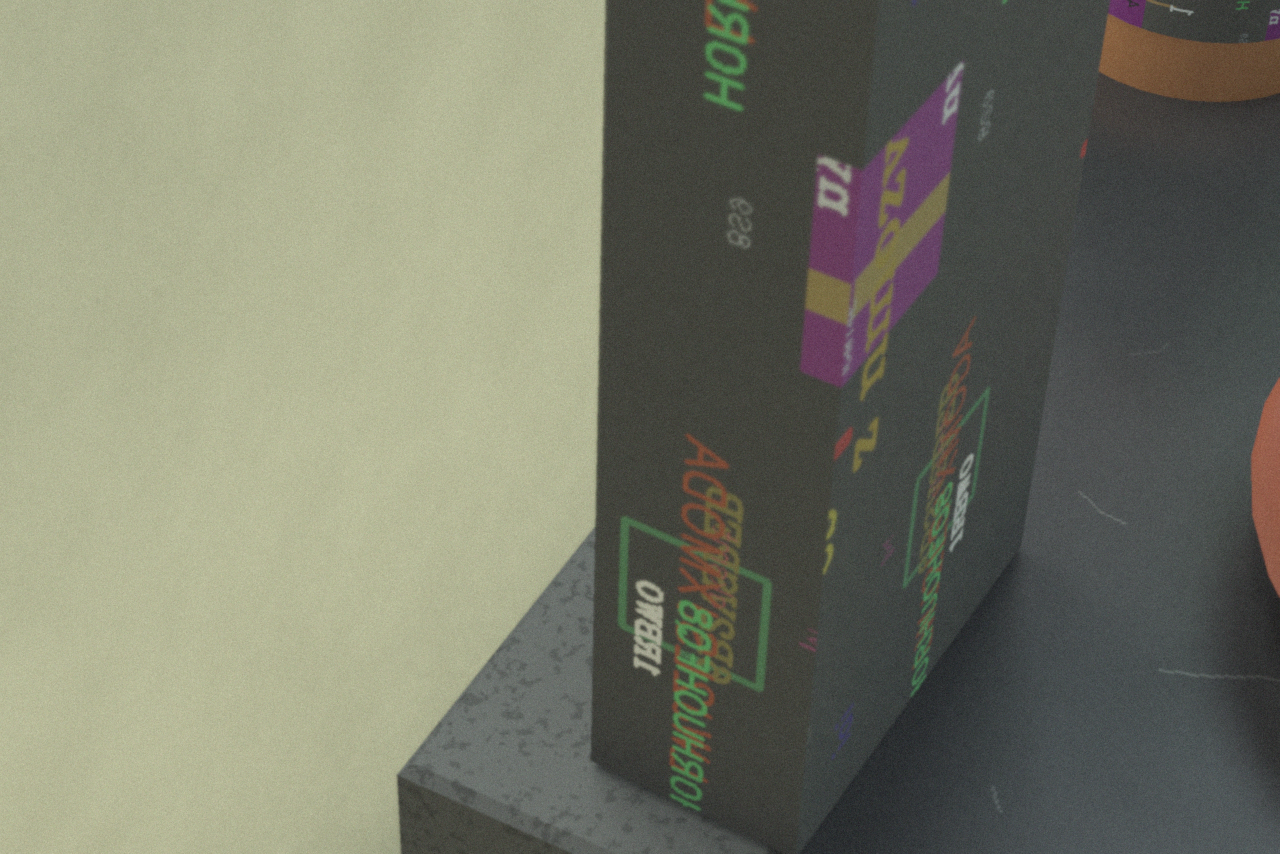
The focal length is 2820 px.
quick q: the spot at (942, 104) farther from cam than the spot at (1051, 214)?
No.
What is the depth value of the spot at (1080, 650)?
~48.1 centimeters.
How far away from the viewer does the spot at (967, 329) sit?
~42.0 centimeters.
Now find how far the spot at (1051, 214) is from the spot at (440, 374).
~66.5 centimeters.
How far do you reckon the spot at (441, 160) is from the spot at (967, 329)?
~62.0 centimeters.
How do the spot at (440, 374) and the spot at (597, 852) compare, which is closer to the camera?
The spot at (597, 852).
